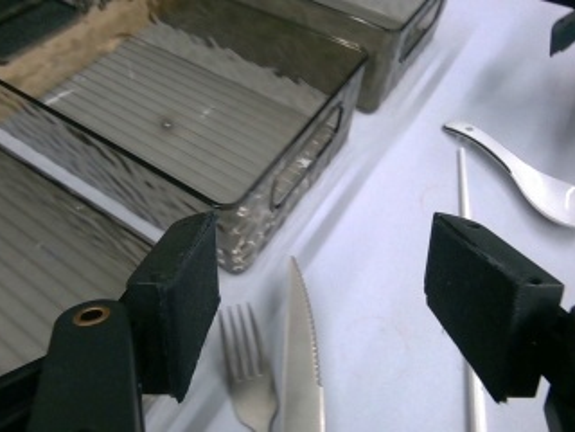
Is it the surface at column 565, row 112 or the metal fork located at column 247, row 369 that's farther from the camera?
the surface at column 565, row 112
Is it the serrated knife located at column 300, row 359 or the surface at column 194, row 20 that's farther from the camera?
the surface at column 194, row 20
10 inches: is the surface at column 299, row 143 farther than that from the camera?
nope
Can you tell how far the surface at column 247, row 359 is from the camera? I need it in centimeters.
around 21.8 centimeters
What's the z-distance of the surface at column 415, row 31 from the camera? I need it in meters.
around 0.315 meters
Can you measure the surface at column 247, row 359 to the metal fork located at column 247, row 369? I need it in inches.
around 0.2 inches
